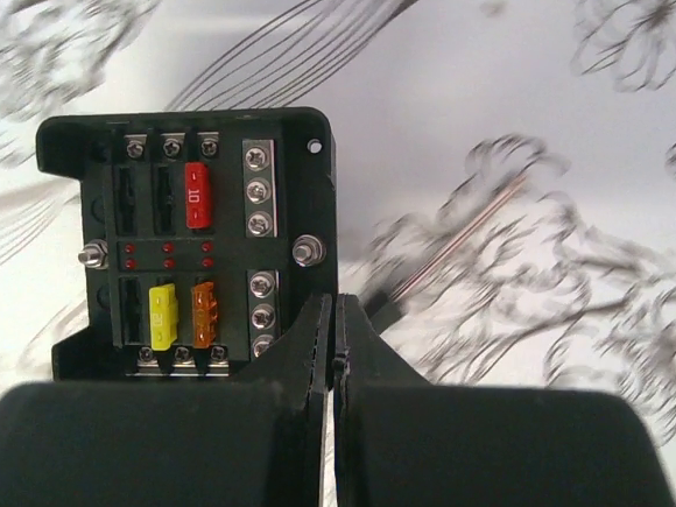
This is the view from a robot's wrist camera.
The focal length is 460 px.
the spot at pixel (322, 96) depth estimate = 18.7 centimeters
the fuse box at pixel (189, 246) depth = 15.3 centimeters
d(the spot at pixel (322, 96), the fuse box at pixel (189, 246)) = 8.3 centimeters
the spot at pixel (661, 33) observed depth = 16.9 centimeters
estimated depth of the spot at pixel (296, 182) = 15.1 centimeters
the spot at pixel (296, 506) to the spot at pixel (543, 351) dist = 15.7 centimeters
